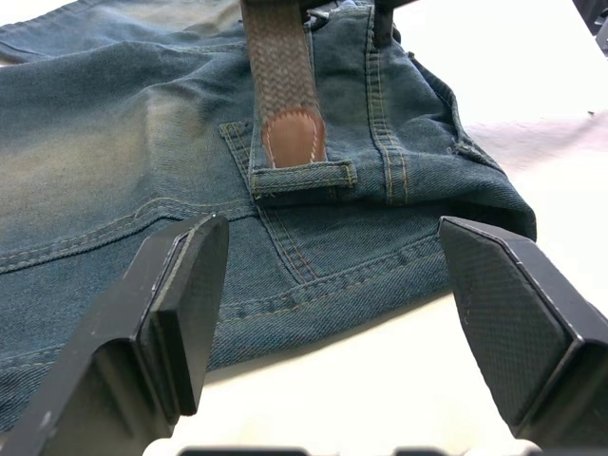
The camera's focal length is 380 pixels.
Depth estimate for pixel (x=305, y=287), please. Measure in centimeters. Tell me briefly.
Looking through the camera, pixel (x=305, y=287) is about 16.6 centimeters away.

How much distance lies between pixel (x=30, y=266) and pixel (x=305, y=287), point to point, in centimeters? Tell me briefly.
The actual distance between pixel (x=30, y=266) and pixel (x=305, y=287) is close to 13.9 centimeters.

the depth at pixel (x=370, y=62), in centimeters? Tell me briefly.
The camera sees pixel (x=370, y=62) at a depth of 25.7 centimeters.

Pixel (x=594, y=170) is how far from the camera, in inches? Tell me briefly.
Looking through the camera, pixel (x=594, y=170) is about 9.1 inches away.

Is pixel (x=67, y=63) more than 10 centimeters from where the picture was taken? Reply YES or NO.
YES.

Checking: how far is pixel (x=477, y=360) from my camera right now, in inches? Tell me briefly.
The depth of pixel (x=477, y=360) is 3.1 inches.

